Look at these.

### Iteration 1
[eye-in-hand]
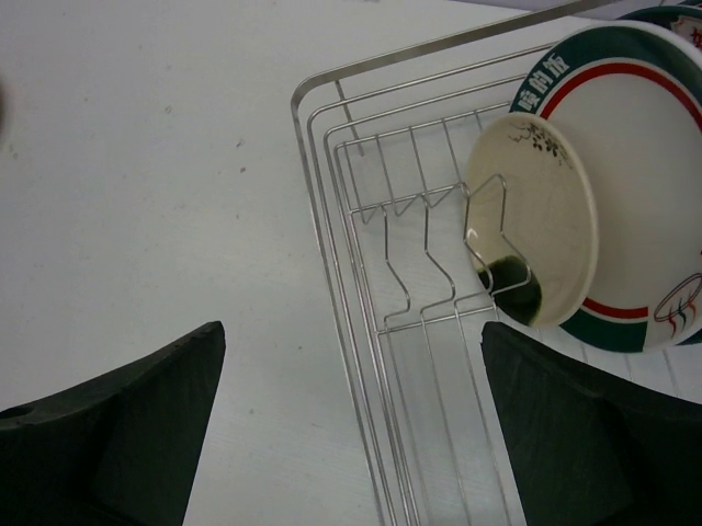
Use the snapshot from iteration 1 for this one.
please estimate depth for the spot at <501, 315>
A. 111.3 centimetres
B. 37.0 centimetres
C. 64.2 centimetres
B
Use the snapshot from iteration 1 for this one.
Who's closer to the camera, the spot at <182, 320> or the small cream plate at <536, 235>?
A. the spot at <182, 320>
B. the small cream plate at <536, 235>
B

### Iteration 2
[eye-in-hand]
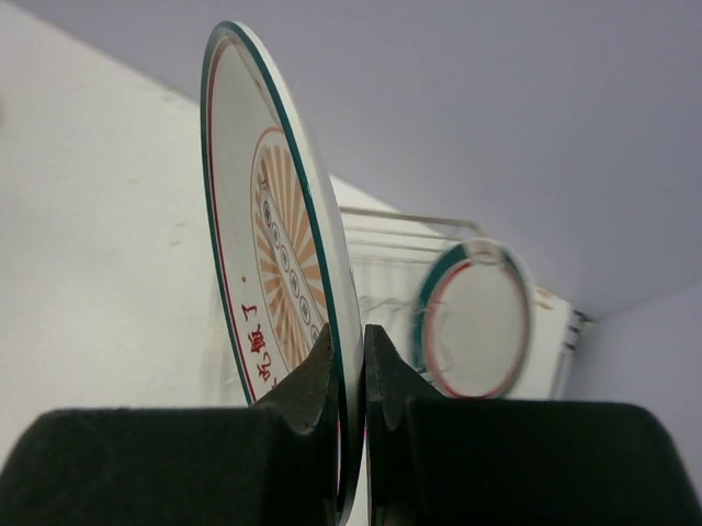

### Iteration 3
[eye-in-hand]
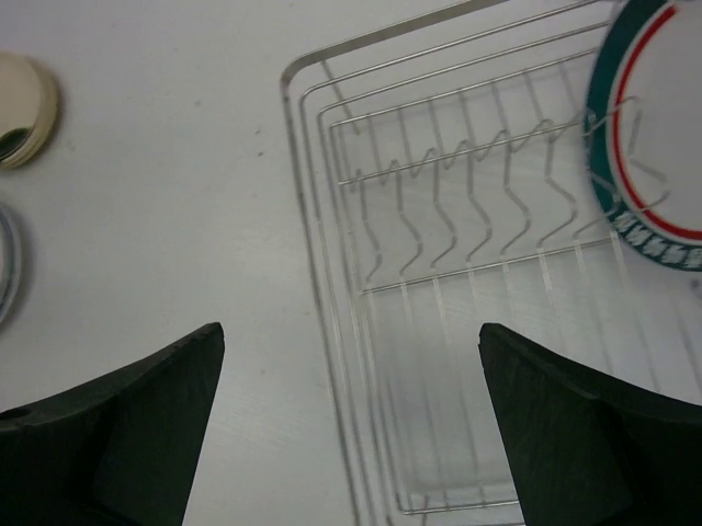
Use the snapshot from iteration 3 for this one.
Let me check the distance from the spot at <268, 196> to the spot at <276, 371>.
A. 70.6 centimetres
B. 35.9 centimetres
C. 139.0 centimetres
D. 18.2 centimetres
D
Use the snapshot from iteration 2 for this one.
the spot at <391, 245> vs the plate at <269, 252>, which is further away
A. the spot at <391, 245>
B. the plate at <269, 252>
A
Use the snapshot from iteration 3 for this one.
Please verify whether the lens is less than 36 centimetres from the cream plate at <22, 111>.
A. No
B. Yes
A
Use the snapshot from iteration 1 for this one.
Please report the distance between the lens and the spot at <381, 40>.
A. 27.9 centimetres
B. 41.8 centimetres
B
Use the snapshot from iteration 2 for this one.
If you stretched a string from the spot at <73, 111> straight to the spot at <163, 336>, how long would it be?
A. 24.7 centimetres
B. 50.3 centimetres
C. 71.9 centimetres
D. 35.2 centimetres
D
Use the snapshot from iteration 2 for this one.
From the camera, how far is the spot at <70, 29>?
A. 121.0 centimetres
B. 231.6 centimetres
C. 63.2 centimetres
C
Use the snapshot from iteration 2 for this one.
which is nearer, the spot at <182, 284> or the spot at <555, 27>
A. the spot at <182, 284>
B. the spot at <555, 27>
B
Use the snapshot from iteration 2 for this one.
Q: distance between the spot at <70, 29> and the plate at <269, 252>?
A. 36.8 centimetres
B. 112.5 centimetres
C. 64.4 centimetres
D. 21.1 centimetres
C
